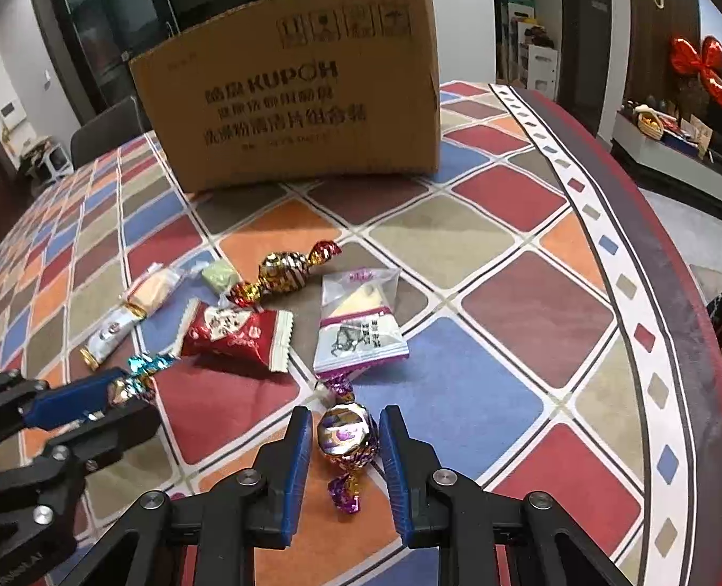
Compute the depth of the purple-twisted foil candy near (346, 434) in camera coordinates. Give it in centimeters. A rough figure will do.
11 centimeters

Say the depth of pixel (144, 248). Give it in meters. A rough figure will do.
0.24 meters

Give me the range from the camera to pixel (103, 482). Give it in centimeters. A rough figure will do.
11 centimeters

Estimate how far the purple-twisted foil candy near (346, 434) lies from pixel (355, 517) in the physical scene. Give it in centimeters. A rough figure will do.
4 centimeters

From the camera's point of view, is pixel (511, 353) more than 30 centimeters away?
no

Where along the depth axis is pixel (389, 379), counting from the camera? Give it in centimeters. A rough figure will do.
14 centimeters

